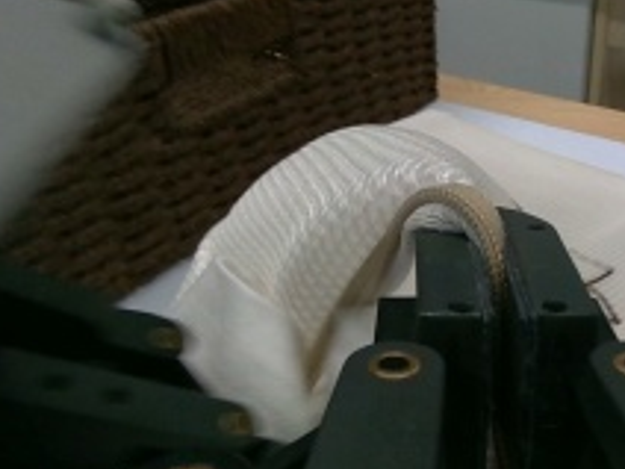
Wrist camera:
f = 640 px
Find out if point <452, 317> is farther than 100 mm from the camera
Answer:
No
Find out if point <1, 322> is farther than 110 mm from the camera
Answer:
Yes
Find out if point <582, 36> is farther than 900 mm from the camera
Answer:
Yes
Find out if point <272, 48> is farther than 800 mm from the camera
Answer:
No
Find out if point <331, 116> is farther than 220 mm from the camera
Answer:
Yes
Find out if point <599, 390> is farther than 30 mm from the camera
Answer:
Yes
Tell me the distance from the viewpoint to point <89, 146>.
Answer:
It's roughly 290 mm from the lens.
